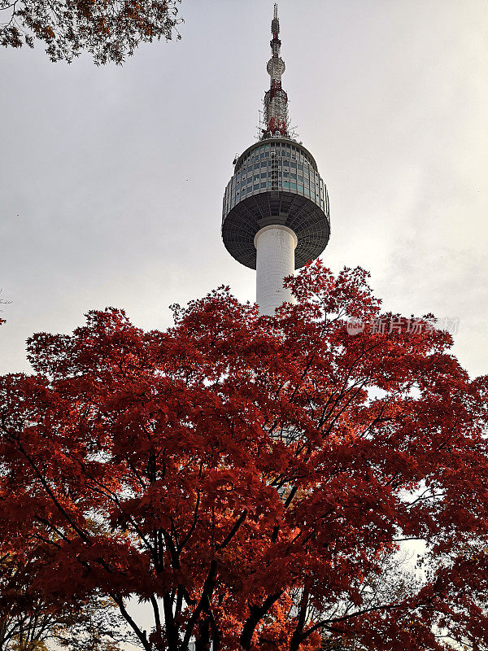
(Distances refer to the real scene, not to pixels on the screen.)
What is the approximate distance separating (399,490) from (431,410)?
220cm

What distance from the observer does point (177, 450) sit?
747cm

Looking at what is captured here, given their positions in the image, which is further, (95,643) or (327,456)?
(95,643)

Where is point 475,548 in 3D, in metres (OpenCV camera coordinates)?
(5.81, 5.60, 10.65)

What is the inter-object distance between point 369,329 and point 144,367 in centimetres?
606

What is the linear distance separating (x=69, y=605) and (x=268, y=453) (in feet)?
24.7

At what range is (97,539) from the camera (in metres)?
8.23

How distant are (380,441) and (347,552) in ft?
7.79

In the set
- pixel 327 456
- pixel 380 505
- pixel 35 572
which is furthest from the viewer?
pixel 35 572

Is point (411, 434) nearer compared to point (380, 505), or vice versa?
point (380, 505)

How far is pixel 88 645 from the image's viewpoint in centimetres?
1692

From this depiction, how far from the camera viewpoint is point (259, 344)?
10977 millimetres

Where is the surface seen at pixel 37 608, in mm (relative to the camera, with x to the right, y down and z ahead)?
(-6648, 9077, 13625)

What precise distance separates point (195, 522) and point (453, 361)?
7621 millimetres

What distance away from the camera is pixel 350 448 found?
8.78 m

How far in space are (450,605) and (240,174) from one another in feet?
209

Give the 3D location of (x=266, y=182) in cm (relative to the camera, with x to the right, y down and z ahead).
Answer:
(327, -2085, 6197)

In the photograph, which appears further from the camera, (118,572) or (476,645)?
(476,645)

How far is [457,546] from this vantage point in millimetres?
9672

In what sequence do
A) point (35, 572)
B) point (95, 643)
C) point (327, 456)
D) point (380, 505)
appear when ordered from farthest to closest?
point (95, 643)
point (35, 572)
point (327, 456)
point (380, 505)

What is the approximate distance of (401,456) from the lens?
8.44 metres

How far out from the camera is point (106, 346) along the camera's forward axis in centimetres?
1089

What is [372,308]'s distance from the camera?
11469 mm
